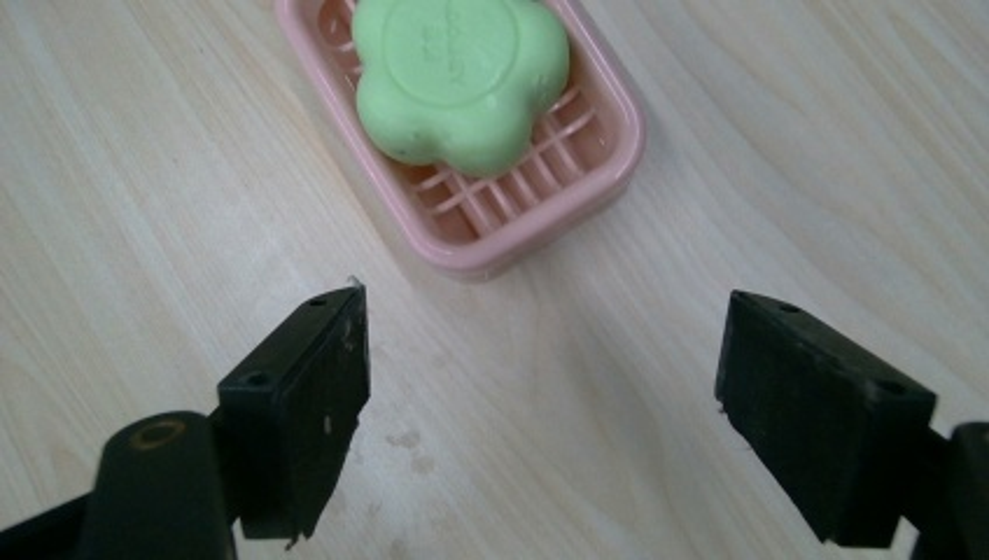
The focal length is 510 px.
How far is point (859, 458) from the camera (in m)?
0.065
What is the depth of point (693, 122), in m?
0.186
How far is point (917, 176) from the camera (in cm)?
17.9
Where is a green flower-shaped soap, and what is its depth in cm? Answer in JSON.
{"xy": [465, 59], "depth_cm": 14.1}
